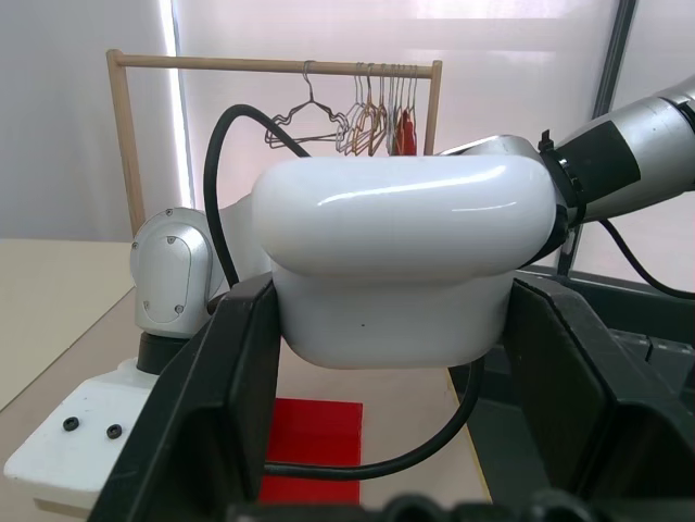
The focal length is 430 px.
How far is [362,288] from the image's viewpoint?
8.9 centimetres

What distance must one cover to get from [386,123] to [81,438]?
3.091ft

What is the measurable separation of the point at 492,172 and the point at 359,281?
0.106 ft

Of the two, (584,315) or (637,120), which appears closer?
(584,315)

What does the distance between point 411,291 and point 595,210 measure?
251 millimetres

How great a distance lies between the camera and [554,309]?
0.256 ft

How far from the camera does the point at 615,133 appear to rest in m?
0.27

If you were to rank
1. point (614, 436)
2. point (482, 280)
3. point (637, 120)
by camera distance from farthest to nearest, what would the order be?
point (637, 120) → point (482, 280) → point (614, 436)

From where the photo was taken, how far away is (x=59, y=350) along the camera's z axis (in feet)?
1.38

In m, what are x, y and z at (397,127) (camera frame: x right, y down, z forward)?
(0.117, -0.319, 1.005)

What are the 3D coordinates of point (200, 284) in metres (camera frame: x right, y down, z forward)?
(-0.084, 0.012, 0.245)

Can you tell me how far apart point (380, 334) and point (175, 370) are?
43 mm

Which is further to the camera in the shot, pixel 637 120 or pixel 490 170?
pixel 637 120

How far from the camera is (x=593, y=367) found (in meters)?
0.06

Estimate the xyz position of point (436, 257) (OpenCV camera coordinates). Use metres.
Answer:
(0.016, -0.001, 0.076)

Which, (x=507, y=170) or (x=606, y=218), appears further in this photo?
(x=606, y=218)

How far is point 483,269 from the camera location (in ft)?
0.26

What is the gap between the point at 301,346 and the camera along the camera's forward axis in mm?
95

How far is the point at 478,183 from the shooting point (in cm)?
7.5

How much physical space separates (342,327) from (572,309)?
0.04 m

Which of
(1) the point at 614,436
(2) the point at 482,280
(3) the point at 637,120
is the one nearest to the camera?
(1) the point at 614,436

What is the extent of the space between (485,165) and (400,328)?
1.49 inches

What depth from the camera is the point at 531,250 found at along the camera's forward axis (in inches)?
3.00
